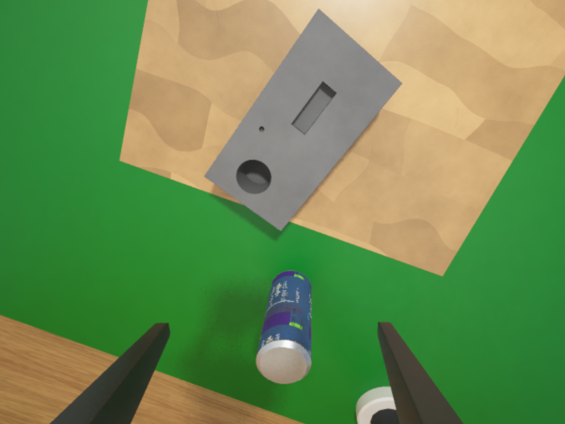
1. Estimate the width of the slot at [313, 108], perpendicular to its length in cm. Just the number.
1.6
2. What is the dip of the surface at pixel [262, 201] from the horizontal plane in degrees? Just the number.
0
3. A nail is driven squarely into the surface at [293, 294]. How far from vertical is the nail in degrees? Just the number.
90
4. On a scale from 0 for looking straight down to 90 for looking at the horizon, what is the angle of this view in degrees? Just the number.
21
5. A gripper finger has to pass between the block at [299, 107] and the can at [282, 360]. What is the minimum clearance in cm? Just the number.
8.3
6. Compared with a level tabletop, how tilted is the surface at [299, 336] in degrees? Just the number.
90
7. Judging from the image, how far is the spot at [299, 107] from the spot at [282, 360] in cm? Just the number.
23.4
